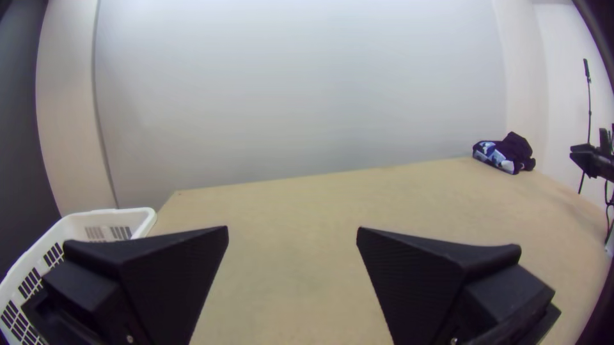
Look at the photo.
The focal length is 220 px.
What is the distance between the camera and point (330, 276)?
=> 22.4 cm
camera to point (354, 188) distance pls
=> 42.8 cm
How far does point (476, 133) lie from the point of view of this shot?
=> 73.1 cm
